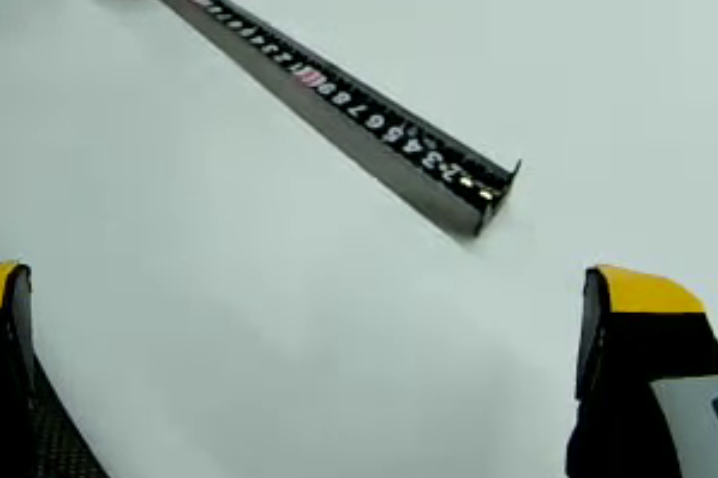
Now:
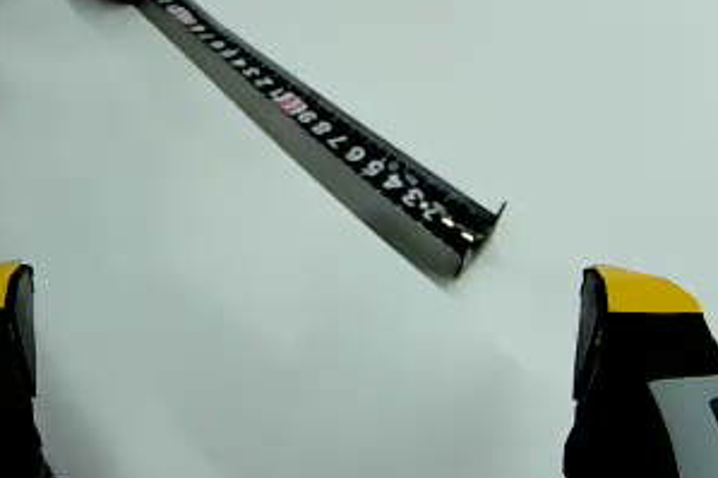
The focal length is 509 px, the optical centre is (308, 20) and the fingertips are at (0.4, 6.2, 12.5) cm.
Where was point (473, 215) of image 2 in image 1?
[489, 175]
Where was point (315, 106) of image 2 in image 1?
[334, 78]
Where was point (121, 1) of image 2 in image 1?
out of view
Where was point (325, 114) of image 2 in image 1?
[343, 85]
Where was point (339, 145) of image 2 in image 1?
[359, 113]
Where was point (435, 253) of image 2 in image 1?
[455, 211]
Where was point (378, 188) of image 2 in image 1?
[399, 152]
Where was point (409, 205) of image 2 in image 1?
[429, 167]
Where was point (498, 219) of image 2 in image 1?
[513, 178]
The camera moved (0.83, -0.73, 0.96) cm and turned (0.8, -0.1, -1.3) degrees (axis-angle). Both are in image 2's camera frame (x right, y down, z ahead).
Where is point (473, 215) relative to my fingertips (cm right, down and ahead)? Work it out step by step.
Same point in image 1: (489, 175)
Lens distortion: too large to triangulate
Depth ≈ 16.4 cm
Right of the camera ≈ 5.8 cm
Down from the camera ≈ 6.9 cm
From the fingertips = (right, down, depth) - fingertips = (5.8, 6.9, 16.4) - (0.4, 6.2, 12.5) = (5.4, 0.7, 3.9) cm
If I closed now, would that point be between the fingertips? no
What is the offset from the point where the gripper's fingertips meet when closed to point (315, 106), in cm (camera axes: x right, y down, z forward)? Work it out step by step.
Same point in image 1: (334, 78)
Lens distortion: small
Corrected for the turn = (334, 78) rotated by (-0.8, 0.1, 1.3) degrees = (334, 86)
Shift in y = 86 - 106 = -20 px
Pixels from centre = 86 - 20 = 66 px
Depth = (focal length * move down - pixels from centre * move ahead) / shift = (509 * (-0.73) - 66 * 0.96) / (-20) = (-371.57 - 63.36) / (-20) = -434.93 / (-20) = 21.7 cm
Right of the camera = (x - centre x) * depth / focal length = (315 - 308) * 21.7 / 509 = 0.3 cm
Down from the camera = (y - centre y) * depth / focal length = (106 - 20) * 21.7 / 509 = 3.7 cm
From the fingertips = (right, down, depth) - fingertips = (0.3, 3.7, 21.7) - (0.4, 6.2, 12.5) = (-0.1, -2.5, 9.2) cm
If I closed now, would that point be between the fingertips? no
